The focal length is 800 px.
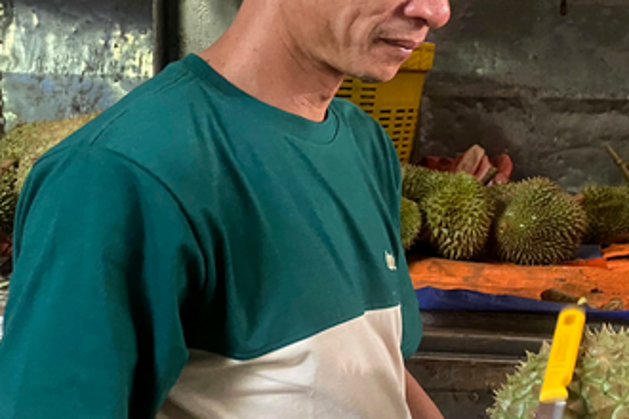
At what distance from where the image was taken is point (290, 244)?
117 centimetres

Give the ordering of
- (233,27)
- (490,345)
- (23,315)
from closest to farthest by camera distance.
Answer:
(23,315), (233,27), (490,345)

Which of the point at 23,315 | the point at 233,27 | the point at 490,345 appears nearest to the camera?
the point at 23,315

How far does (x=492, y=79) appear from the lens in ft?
20.6

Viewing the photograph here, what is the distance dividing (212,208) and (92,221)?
0.53ft

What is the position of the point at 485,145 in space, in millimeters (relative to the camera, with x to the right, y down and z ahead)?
(1400, -523, 6435)

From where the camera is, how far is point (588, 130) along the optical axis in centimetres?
619

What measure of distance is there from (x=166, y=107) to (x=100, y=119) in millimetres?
89

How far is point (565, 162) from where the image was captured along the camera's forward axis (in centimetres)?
627

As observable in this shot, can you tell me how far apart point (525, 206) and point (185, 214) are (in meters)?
2.24

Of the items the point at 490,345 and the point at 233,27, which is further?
the point at 490,345

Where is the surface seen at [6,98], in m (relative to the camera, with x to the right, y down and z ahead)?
(-2.65, -0.98, 7.27)

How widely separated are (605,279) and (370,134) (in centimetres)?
149

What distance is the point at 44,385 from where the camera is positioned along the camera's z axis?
964 millimetres

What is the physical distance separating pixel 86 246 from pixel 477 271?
2.11 metres

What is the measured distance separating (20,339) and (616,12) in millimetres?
5956

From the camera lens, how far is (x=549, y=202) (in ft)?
10.00

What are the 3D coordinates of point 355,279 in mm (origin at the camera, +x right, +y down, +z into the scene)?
(67, 109, 1277)

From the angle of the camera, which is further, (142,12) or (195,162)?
(142,12)

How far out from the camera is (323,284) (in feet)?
3.90

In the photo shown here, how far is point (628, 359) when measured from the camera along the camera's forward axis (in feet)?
4.56

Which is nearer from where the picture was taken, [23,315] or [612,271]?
[23,315]

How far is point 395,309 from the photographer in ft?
4.57
